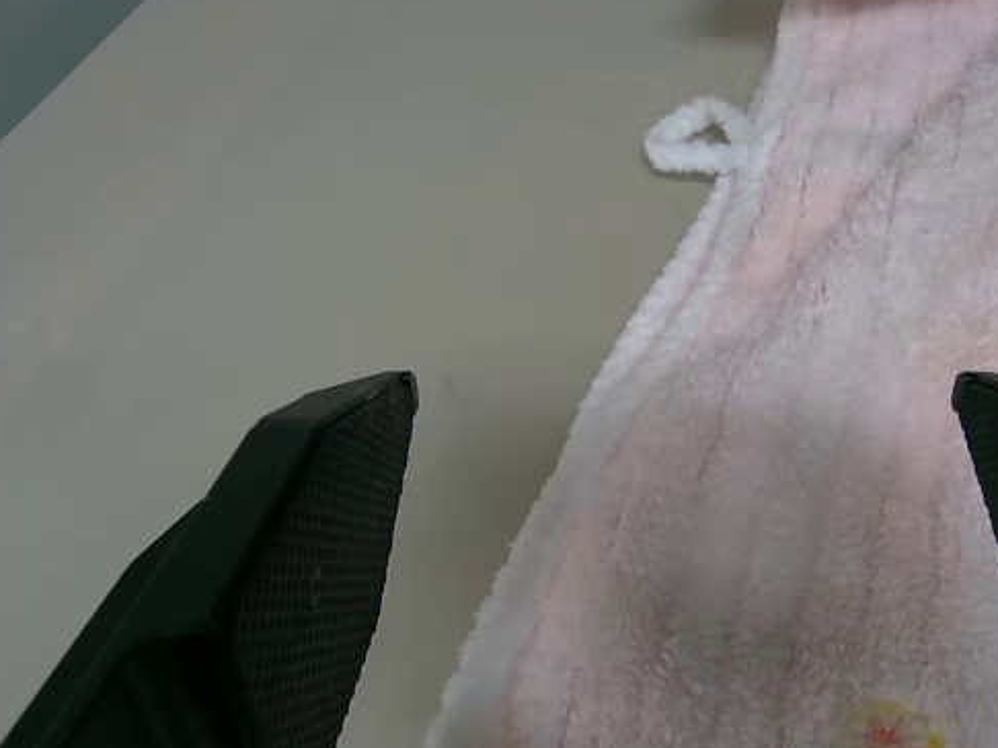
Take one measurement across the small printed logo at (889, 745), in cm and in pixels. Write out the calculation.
True span ≈ 1.5 cm
Edges: (853, 745), (943, 745)
Apparent span = 943 - 853 = 90 px
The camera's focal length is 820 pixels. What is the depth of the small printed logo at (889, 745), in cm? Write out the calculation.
Depth = focal length · true span / apparent span = 820 · 1.5 / 90 = 13.7 cm
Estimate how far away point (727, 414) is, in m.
0.193
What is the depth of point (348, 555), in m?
0.078
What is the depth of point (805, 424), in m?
0.182
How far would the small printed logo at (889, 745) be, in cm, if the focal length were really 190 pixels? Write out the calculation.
Depth = focal length · true span / apparent span = 190 · 1.5 / 90 = 3.2 cm
